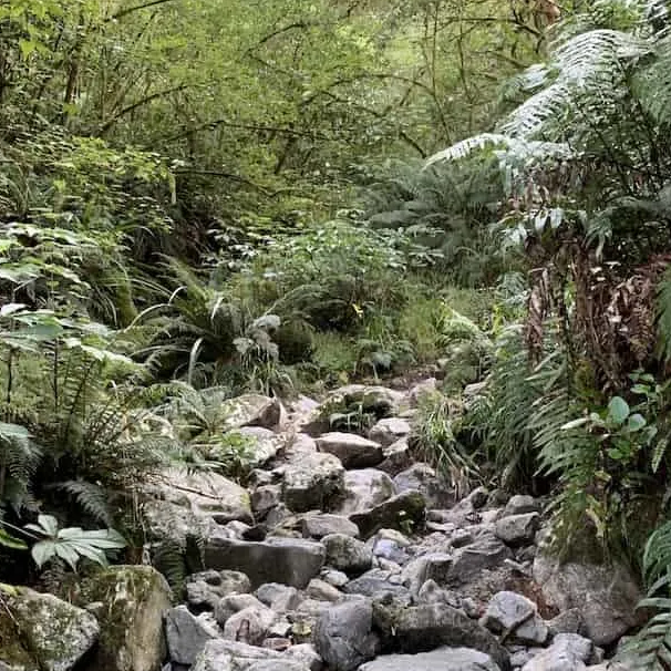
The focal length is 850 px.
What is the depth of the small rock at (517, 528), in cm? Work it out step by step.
Edge pixels: (494, 526), (539, 526)
Real span ≈ 19.7 cm
Span in pixels = 539 − 494 = 45 px
Depth = focal length × real span ÷ span in pixels = 850 × 19.7 ÷ 45 = 372.1 cm
